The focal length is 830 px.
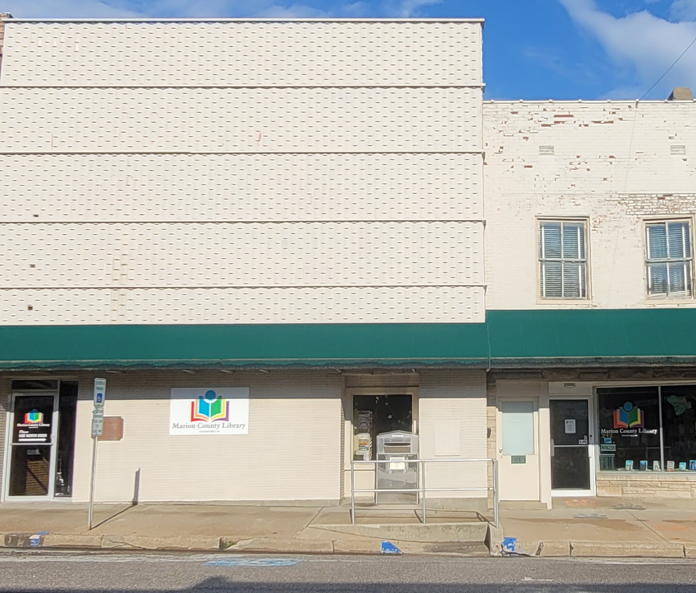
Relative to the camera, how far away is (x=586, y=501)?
49.8ft

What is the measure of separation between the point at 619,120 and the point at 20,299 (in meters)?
11.8

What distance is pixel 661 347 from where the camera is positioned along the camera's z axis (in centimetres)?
1419

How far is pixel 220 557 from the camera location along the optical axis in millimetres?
11183

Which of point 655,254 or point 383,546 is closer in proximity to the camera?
point 383,546

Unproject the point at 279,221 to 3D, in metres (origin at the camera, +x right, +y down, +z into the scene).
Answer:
(-1.27, -1.41, 15.52)

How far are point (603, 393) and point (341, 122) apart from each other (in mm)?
7256

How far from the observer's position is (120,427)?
15340mm

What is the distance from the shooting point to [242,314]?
15287mm

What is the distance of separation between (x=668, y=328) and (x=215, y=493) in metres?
8.67

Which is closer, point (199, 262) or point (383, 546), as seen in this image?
point (383, 546)

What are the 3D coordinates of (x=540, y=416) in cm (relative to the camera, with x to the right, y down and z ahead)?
(361, 225, 1540)

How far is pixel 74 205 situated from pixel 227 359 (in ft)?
14.4

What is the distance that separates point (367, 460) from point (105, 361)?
4.96 metres

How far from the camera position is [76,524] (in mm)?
13241

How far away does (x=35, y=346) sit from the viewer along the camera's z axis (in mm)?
14913

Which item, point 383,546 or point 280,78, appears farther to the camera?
point 280,78

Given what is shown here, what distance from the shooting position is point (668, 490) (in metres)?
15.2

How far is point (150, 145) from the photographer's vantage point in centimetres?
1589

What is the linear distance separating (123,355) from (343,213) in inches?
185

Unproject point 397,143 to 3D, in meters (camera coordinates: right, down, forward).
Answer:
(0.94, -2.90, 15.68)
